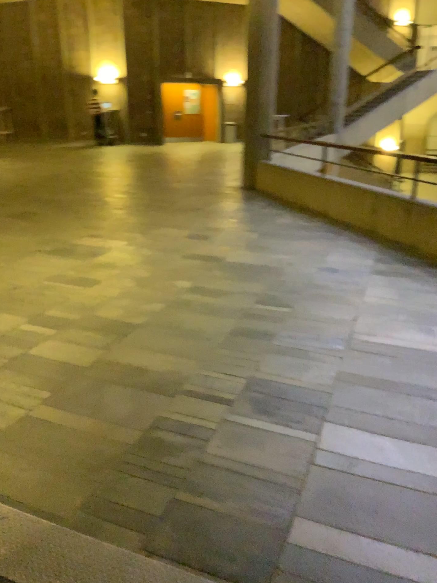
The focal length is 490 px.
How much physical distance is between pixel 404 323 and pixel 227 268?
5.28 ft

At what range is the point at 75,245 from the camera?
4901 millimetres

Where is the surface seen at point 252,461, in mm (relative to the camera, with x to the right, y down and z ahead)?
(146, 719, 2094)

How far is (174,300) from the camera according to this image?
3.70 metres

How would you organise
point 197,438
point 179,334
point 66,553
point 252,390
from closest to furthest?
1. point 66,553
2. point 197,438
3. point 252,390
4. point 179,334

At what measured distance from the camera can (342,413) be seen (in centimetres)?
242

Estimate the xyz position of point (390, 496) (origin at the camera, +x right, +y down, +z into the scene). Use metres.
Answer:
(0.67, 0.79, 1.91)

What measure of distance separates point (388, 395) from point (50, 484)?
1679 mm

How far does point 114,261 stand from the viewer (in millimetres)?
4495

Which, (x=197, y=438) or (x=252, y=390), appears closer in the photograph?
(x=197, y=438)

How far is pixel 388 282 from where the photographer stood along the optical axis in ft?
13.6

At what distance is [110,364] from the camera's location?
2.81m

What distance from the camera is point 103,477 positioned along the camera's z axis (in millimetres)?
1985

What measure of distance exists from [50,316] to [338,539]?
2.41 m

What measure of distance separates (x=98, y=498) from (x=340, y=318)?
2120 millimetres

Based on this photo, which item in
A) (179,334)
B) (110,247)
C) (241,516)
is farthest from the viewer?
(110,247)

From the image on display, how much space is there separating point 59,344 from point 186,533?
64.6 inches

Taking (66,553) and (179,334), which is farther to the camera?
(179,334)

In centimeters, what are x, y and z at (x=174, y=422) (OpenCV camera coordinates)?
(-21, 62, 233)

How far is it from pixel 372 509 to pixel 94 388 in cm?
146

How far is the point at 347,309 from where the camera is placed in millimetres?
3594

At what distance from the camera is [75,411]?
2400 mm
